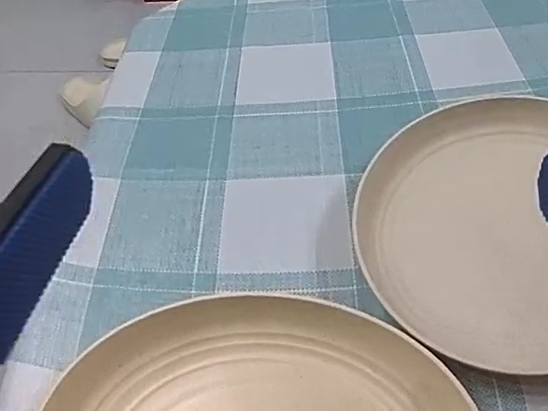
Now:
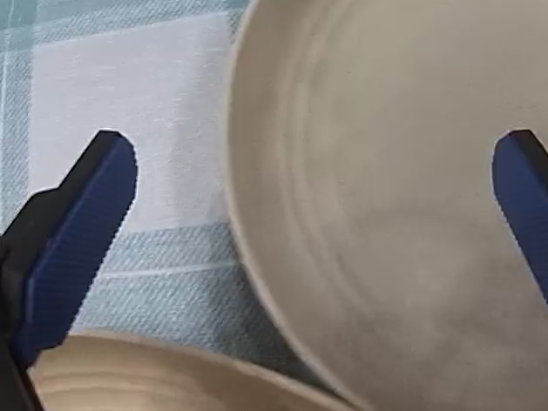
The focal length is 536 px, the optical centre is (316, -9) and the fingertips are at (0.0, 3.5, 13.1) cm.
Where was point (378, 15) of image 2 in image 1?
[425, 178]
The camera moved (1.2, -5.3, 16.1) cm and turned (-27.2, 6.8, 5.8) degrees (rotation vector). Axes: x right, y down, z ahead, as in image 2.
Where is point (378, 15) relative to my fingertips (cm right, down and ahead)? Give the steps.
Match in image 1: (425, 178)
Lens distortion: too large to triangulate
Depth ≈ 16.9 cm
Right of the camera = (x - centre x) × depth / focal length = (378 - 316) × 16.9 / 536 = 2.0 cm
Down from the camera = (y - centre y) × depth / focal length = (15 - (-9)) × 16.9 / 536 = 0.8 cm
From the fingertips = (right, down, depth) - fingertips = (2.0, 0.8, 16.9) - (0.0, 3.5, 13.1) = (2.0, -2.7, 3.8) cm
Is that point where the fingertips would close? no
